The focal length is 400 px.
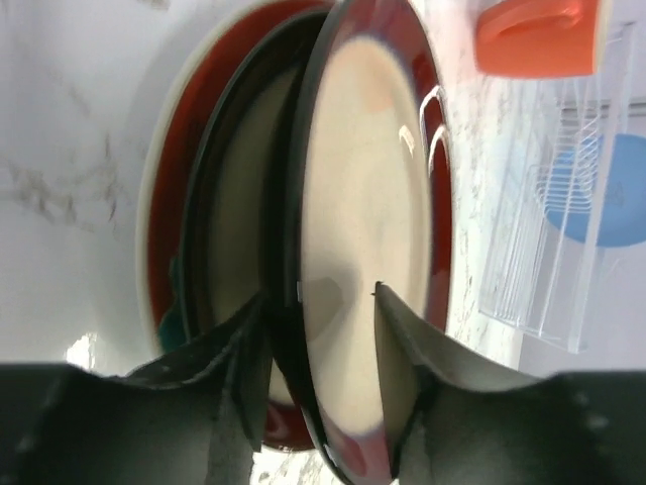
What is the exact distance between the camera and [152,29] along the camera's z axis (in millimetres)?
141

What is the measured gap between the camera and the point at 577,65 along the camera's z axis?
13.42 inches

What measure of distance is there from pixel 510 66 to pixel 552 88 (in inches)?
16.41

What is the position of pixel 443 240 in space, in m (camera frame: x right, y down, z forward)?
(0.077, -0.002, 0.267)

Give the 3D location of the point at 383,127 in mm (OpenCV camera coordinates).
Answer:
(27, -58, 197)

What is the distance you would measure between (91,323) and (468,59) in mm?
386

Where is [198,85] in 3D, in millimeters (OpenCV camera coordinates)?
(-41, -49, 123)

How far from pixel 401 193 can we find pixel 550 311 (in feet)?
2.536

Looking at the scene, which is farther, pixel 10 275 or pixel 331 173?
pixel 331 173

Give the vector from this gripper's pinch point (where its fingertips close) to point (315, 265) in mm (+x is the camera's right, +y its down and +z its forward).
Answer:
(-4, -10, 6)

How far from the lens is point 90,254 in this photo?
0.135 m

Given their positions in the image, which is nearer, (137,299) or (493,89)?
(137,299)

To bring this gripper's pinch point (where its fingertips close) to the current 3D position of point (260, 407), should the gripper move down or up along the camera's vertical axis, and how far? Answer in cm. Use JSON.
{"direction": "down", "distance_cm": 2.6}

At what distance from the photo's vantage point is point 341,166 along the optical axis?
17.0 centimetres

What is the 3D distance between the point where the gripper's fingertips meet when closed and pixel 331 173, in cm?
5.0

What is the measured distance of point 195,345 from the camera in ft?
0.297

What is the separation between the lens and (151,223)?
11.9cm

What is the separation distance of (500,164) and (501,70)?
150 mm

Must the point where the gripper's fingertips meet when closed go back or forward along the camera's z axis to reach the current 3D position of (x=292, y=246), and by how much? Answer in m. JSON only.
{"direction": "back", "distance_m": 0.041}

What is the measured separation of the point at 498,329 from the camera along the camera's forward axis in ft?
2.063

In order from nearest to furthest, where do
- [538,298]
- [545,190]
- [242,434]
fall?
[242,434], [545,190], [538,298]

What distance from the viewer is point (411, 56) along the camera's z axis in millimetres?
198

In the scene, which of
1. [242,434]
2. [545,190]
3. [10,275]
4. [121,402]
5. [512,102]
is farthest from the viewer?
[545,190]

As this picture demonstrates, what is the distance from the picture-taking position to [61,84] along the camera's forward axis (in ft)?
0.397

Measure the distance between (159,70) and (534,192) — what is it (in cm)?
70.5

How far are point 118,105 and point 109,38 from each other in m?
0.021
